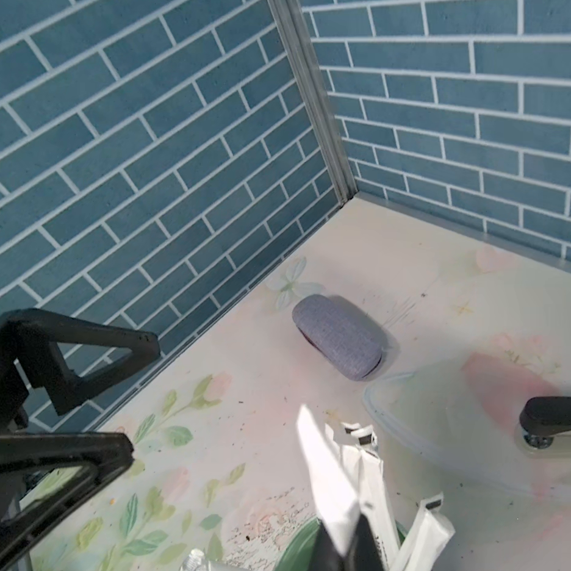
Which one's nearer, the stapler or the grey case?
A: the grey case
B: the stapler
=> B: the stapler
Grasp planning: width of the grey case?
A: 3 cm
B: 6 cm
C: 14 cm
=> B: 6 cm
